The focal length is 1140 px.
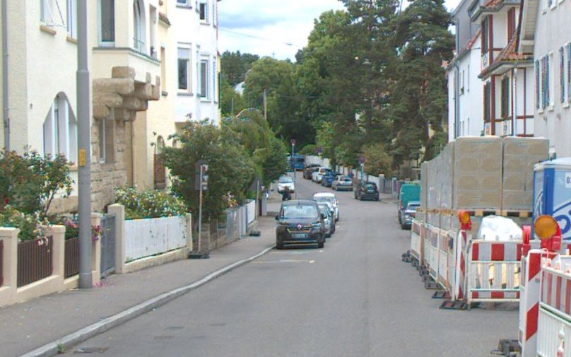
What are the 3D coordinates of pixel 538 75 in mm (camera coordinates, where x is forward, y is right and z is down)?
(38425, 8596, -3324)

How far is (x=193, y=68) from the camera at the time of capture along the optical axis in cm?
4557

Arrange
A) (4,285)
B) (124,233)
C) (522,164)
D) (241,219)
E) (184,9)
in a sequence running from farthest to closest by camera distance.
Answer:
(241,219) → (184,9) → (124,233) → (522,164) → (4,285)

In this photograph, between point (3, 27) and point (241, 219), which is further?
point (241, 219)

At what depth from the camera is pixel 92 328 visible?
49.8 ft

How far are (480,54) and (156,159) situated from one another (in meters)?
26.1

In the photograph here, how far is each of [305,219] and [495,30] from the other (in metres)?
13.7

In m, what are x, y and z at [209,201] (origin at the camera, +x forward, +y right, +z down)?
(41.13, -2.69, 0.81)

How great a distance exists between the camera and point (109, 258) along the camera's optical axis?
24944 mm

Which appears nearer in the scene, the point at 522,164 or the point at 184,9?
the point at 522,164

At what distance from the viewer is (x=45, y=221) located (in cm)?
2320

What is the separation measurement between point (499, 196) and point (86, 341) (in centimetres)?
874

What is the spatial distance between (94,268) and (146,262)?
208 inches

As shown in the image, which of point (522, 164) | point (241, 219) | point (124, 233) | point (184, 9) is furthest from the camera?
point (241, 219)

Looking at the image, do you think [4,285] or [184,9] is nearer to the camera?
[4,285]

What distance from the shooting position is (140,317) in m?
17.8

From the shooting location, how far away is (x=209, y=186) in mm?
40162

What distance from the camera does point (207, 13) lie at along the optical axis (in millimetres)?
50708

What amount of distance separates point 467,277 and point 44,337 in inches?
266

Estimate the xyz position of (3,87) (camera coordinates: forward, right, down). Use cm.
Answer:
(2581, -619, -192)

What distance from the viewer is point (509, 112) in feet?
155

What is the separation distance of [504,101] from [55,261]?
32063 mm

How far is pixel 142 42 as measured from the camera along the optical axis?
34.2m
